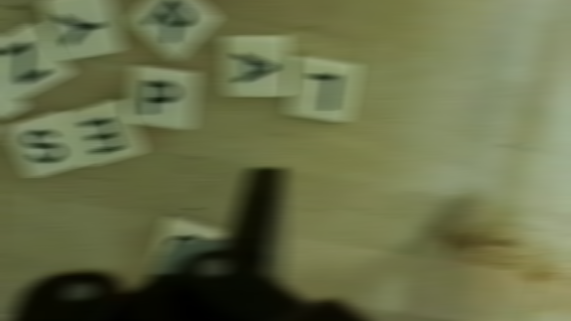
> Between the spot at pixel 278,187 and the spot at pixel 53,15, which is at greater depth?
The spot at pixel 53,15.
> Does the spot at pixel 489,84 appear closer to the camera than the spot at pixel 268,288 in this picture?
No.
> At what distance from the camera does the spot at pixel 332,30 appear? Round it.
22 centimetres.
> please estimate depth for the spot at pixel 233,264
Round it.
12 centimetres.
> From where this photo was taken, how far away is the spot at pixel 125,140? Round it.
24 centimetres.
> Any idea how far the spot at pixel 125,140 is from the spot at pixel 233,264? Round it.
13 centimetres.
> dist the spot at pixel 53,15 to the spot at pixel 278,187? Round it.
11 centimetres.
